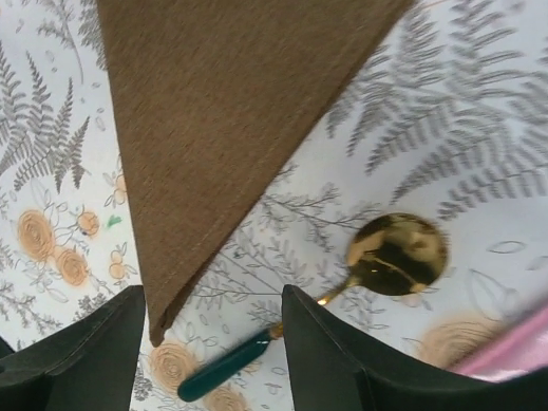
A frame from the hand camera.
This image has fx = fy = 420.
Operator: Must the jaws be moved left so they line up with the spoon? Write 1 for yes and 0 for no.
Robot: 0
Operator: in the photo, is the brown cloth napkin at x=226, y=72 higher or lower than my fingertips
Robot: higher
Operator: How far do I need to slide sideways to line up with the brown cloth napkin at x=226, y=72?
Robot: 0.6 cm to the right
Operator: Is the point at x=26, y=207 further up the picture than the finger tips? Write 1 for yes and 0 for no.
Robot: 1
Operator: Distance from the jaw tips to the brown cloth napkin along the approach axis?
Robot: 12.8 cm
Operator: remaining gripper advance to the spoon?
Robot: 2.4 cm
